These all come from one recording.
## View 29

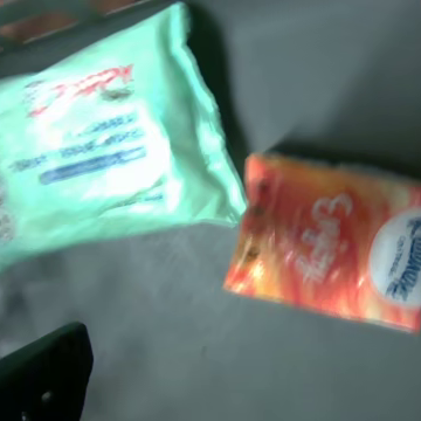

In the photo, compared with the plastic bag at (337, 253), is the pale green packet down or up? up
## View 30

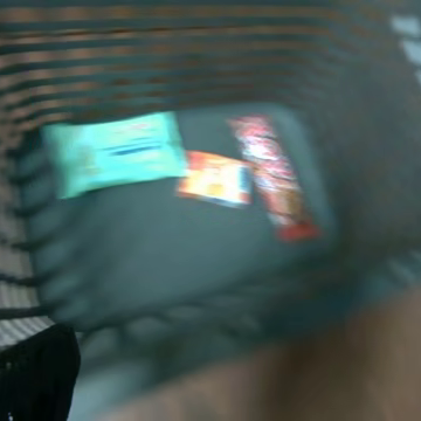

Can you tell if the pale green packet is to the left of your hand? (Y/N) Y
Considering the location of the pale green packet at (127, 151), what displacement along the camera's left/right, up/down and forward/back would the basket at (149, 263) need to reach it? 2.8cm to the left, 12.5cm up and 1.5cm forward
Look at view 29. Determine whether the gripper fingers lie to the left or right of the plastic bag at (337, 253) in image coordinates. left
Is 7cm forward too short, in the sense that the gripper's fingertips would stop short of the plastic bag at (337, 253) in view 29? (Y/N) N
